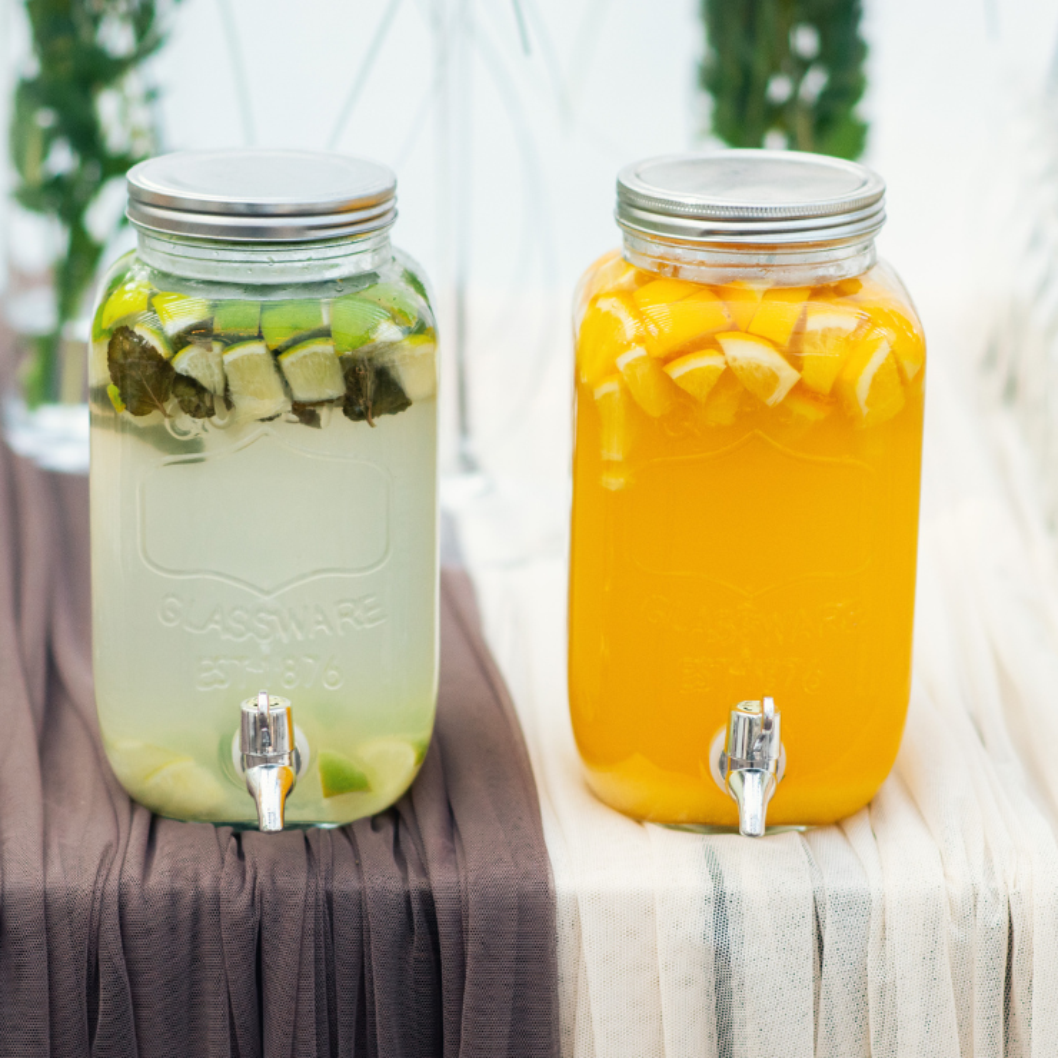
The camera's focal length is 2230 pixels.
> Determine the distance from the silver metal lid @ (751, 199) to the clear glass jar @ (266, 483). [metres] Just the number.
0.222
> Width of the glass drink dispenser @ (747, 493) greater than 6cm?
Yes
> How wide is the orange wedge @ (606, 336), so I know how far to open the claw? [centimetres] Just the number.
2.5
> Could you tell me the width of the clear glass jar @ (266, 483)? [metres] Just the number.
0.135
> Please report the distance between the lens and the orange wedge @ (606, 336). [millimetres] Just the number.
891
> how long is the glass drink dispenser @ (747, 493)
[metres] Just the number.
0.272
